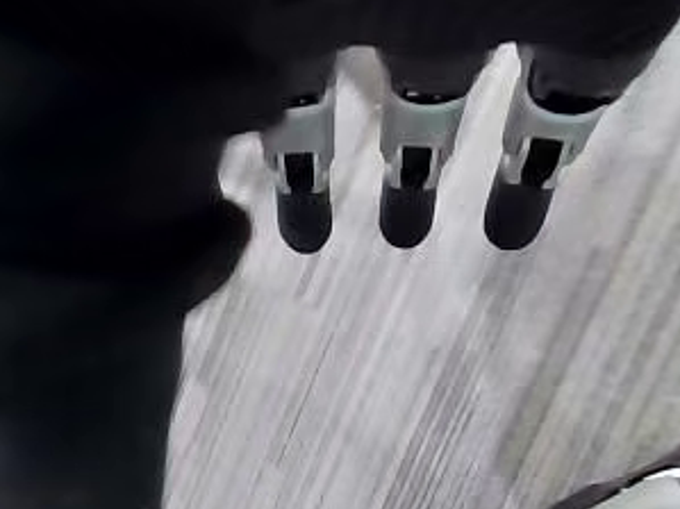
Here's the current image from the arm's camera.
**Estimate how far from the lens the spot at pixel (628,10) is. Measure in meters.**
around 0.092 m

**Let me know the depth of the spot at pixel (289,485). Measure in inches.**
around 25.2 in

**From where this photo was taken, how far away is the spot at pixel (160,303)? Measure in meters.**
around 0.067 m

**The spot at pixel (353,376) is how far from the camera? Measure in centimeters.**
around 64.2 cm

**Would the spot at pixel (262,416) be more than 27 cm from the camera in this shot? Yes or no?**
yes

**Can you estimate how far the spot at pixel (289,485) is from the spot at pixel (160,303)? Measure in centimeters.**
around 61.3 cm

